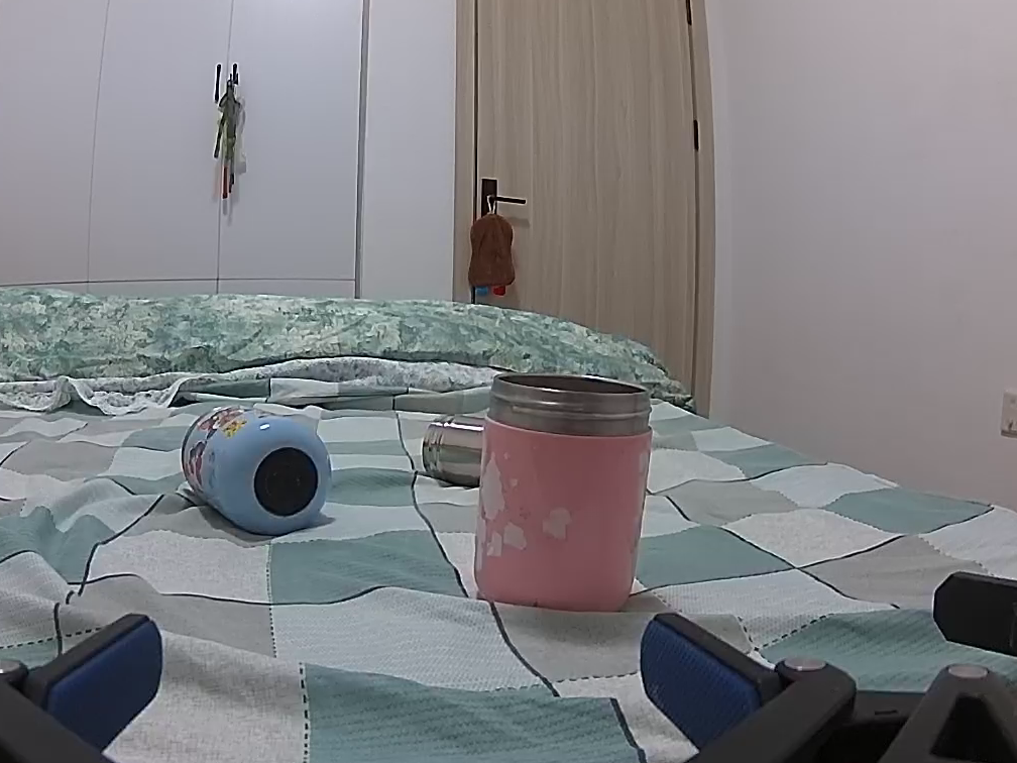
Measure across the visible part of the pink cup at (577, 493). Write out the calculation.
True size: about 7.7 cm
Endpoints: (481, 484), (642, 500)
Apparent size = sqrt((642 - 481)^2 + (500 - 484)^2) = 162 px
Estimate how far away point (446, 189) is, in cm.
227.1
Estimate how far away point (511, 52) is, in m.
2.225
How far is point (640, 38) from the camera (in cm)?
226.3
